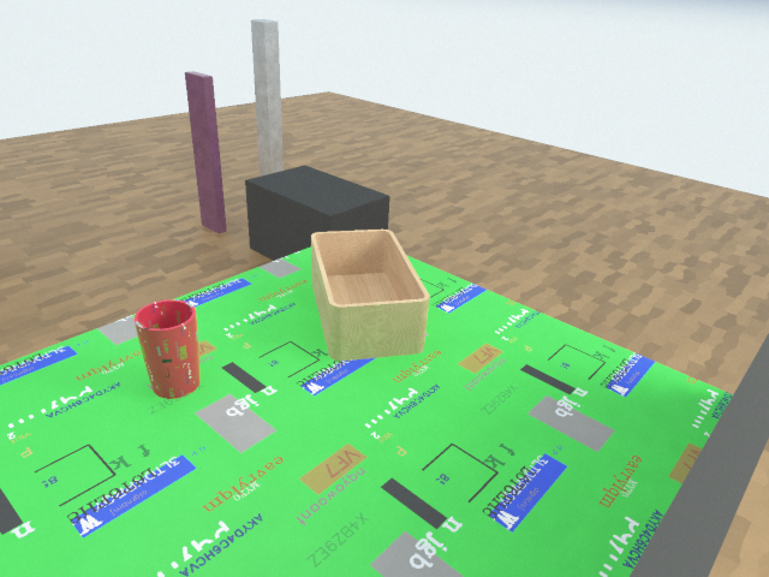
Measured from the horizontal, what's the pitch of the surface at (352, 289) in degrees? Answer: 0 degrees
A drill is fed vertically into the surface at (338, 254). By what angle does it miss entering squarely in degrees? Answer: 90 degrees
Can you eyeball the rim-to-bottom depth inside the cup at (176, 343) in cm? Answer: 9.7 cm
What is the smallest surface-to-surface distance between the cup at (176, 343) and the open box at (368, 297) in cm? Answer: 16.2 cm
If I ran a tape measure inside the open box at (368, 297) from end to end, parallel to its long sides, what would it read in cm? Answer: 22.2 cm
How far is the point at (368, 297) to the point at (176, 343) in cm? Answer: 33.5 cm
